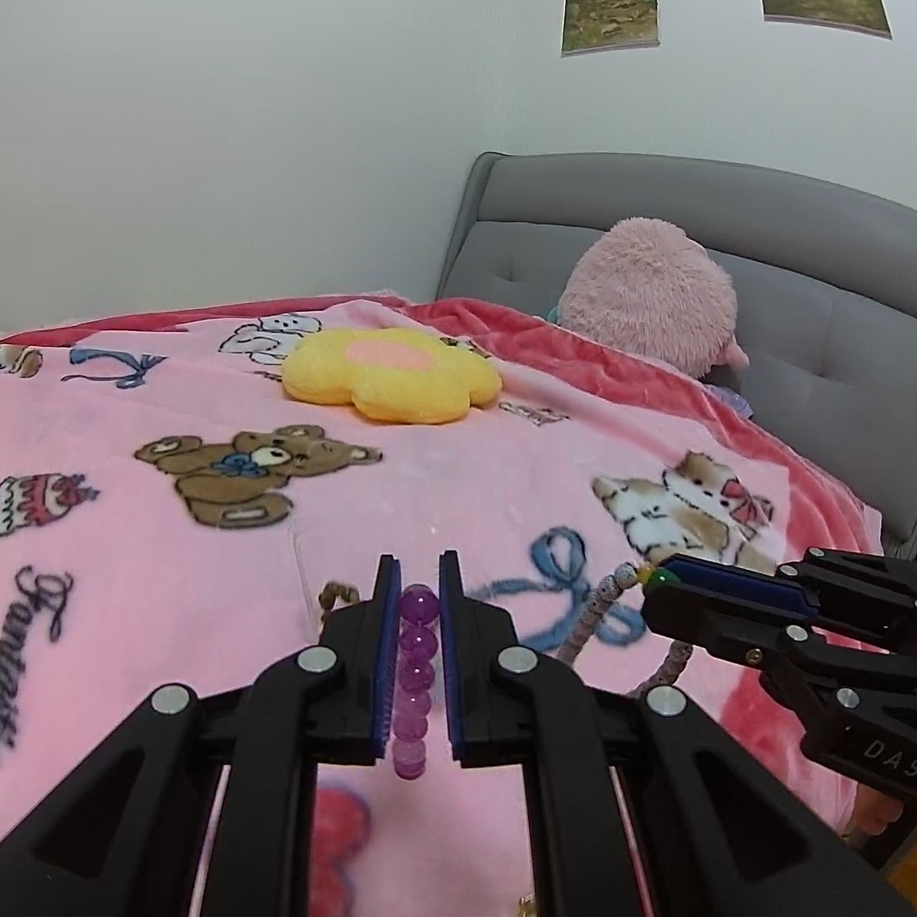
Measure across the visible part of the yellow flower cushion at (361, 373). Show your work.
True size ≈ 31.7 cm
Edge pixels: (282, 370), (500, 379)
Apparent size = √((500 - 282)² + (379 - 370)²) = 218 px
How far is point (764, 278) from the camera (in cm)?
75.4
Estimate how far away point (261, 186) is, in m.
1.066
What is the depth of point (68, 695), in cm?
17.7
